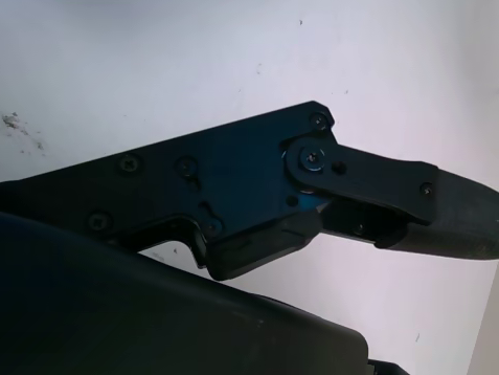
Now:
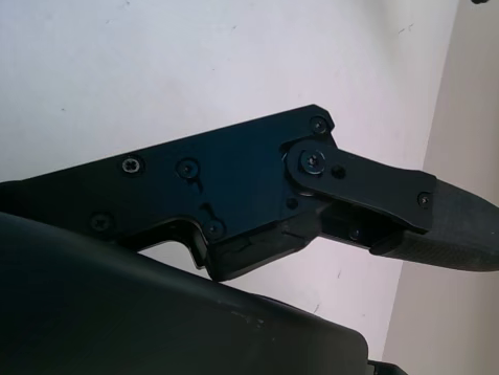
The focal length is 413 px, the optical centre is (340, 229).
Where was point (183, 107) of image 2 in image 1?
hidden
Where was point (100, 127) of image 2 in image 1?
hidden
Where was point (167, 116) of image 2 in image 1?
hidden
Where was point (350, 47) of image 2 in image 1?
[450, 103]
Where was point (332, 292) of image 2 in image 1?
[410, 351]
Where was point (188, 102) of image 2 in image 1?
hidden
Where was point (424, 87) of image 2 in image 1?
out of view
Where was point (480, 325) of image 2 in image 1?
out of view
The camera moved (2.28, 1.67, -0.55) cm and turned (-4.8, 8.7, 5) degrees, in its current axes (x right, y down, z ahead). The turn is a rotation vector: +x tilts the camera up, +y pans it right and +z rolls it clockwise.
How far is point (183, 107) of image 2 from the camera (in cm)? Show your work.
In image 1: hidden, so can't triangulate
Depth by eye ≈ 23.3 cm
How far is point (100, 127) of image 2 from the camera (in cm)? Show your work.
In image 1: hidden, so can't triangulate
Depth by eye ≈ 19.1 cm
